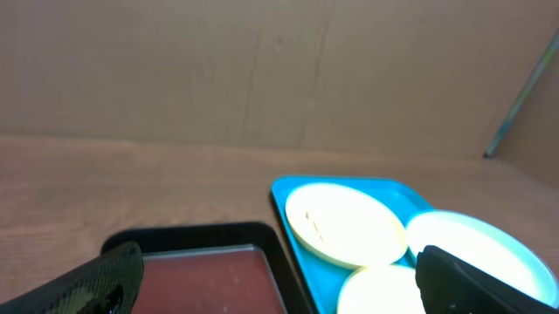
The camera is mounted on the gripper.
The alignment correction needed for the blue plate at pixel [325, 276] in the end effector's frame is 2.2 inches to the right and 8.5 inches down.
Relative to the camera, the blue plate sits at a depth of 13.9 inches.
